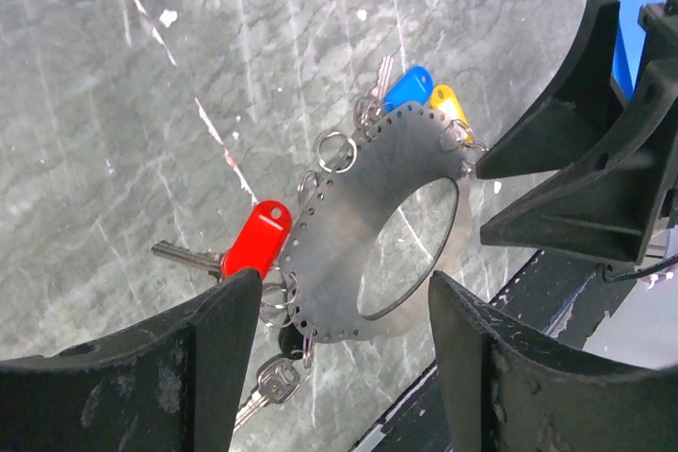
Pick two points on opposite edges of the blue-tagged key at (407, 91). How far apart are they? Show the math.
Actual size: about 2.1 cm
Opposite edges: (397, 82), (420, 103)
Apparent size = sqrt((420 - 397)^2 + (103 - 82)^2) = 31 px
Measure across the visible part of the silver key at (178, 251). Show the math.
Actual size: about 3.2 cm
Opposite edges: (155, 244), (221, 266)
Apparent size = sqrt((221 - 155)^2 + (266 - 244)^2) = 70 px
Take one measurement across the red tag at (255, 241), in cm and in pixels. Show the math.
Actual size: about 2.2 cm
Opposite edges: (240, 232), (277, 255)
Apparent size = sqrt((277 - 240)^2 + (255 - 232)^2) = 44 px
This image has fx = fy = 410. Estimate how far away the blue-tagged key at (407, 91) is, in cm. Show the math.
Distance = focal length * actual size / apparent size = 410 * 2.1 / 31 = 27.8 cm
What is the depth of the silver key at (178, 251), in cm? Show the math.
Distance = focal length * actual size / apparent size = 410 * 3.2 / 70 = 18.7 cm
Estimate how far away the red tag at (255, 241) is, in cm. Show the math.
Distance = focal length * actual size / apparent size = 410 * 2.2 / 44 = 20.5 cm
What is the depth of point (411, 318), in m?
0.27
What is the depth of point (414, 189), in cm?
27.1
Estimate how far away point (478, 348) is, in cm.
8.6
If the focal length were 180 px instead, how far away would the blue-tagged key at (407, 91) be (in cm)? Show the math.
Distance = focal length * actual size / apparent size = 180 * 2.1 / 31 = 12.2 cm
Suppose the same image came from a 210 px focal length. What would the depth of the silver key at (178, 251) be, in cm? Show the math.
Distance = focal length * actual size / apparent size = 210 * 3.2 / 70 = 9.6 cm
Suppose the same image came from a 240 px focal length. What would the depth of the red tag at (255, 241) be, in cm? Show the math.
Distance = focal length * actual size / apparent size = 240 * 2.2 / 44 = 12.0 cm
